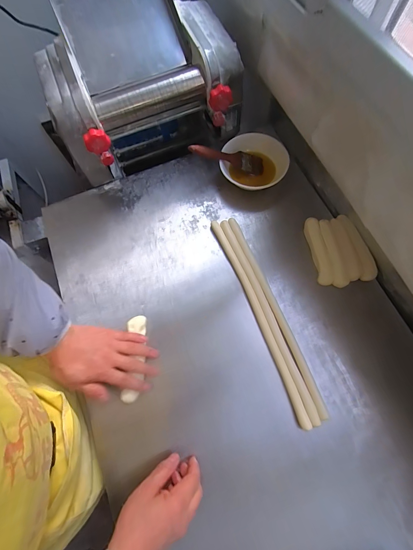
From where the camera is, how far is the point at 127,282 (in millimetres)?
565

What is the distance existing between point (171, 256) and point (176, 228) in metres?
0.072

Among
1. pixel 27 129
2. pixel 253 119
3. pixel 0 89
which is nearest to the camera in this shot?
pixel 253 119

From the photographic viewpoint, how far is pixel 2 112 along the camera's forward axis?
3.297ft

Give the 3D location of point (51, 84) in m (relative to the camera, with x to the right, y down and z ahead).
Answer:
(-0.279, -0.343, 0.490)

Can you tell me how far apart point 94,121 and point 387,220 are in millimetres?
525

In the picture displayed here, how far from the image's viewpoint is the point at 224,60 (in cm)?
51.1

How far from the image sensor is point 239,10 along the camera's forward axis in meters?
0.562

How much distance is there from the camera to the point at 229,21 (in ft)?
2.015

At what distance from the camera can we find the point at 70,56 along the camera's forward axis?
0.503m

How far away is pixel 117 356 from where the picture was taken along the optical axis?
1.525 ft

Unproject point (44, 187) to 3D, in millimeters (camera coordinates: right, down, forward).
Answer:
(-853, -459, 1429)

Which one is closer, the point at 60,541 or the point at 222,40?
the point at 60,541

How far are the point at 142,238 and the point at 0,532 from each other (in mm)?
489

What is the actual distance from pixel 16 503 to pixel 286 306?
1.554ft

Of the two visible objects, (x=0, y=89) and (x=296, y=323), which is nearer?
(x=296, y=323)

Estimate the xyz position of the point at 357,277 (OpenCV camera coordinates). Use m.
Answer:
(0.294, 0.006, 0.531)

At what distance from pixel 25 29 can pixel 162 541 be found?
1.065 meters

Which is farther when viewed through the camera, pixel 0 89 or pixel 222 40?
pixel 0 89

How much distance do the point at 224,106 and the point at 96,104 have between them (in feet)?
0.816

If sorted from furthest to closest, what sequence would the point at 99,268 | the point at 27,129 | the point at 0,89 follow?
the point at 27,129 > the point at 0,89 > the point at 99,268

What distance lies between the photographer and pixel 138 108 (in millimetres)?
533

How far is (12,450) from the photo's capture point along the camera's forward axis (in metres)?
0.264
